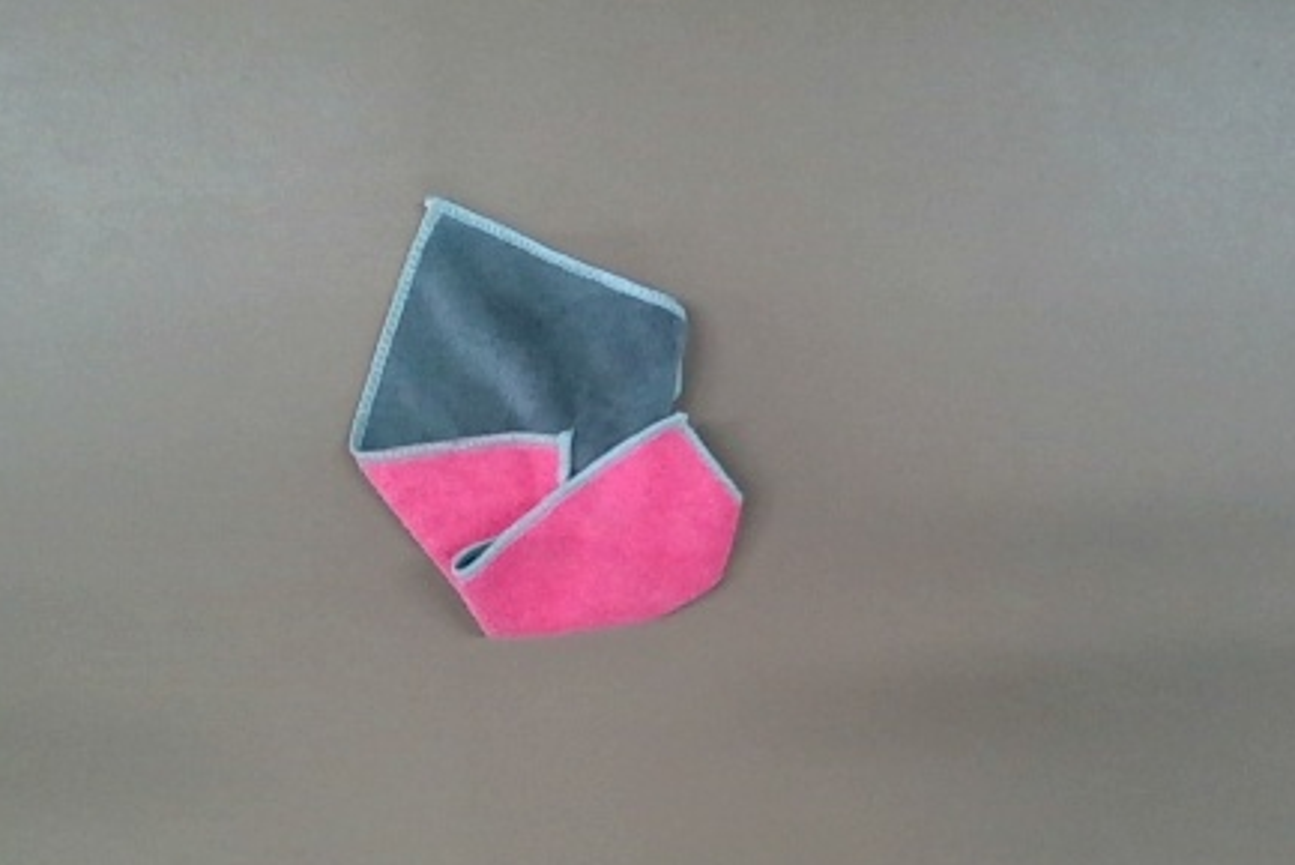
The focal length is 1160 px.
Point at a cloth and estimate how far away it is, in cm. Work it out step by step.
Location: (515, 435)
Endpoints: (367, 383), (740, 512)
Size in pixels = sqrt((740 - 367)**2 + (512 - 383)**2) = 395 px
Real size ~ 18.8 cm
Distance from the camera = focal length * real size / size in pixels = 1160 * 18.8 / 395 = 55.2 cm
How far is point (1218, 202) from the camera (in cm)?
54.0
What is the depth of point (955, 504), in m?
0.565
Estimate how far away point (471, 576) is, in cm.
53.8
